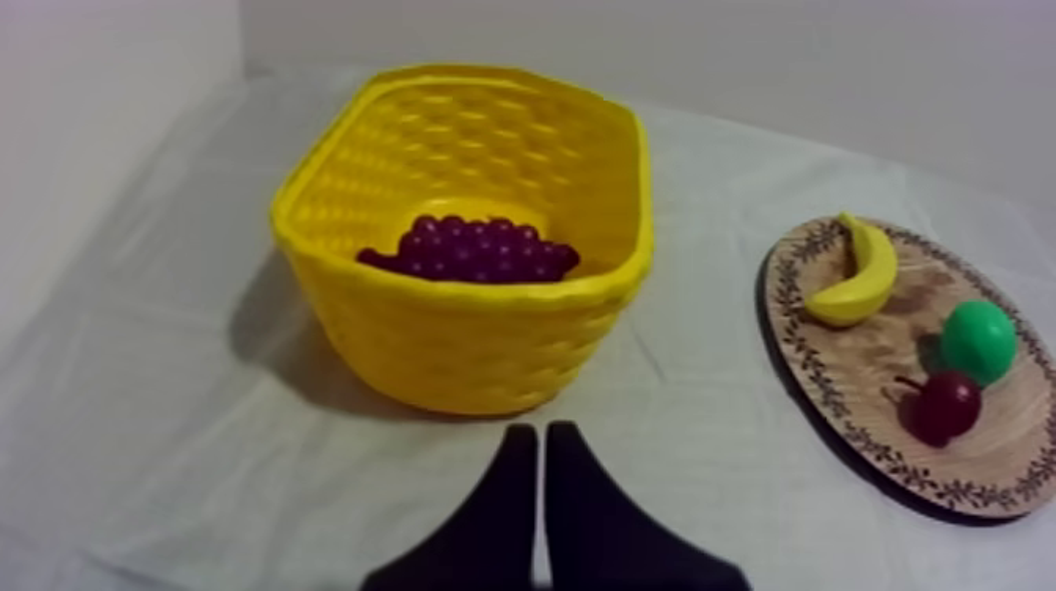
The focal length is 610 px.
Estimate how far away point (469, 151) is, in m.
0.455
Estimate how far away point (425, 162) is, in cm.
44.8
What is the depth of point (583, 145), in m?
0.425
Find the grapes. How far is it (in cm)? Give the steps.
Location: (469, 249)
Endpoints: (398, 247), (577, 253)
Size in pixels = √((577 − 398)² + (253 − 247)²) = 179 px
Actual size ≈ 11.9 cm
Distance from the camera = focal length × actual size ÷ size in pixels = 610 × 11.9 ÷ 179 = 40.6 cm
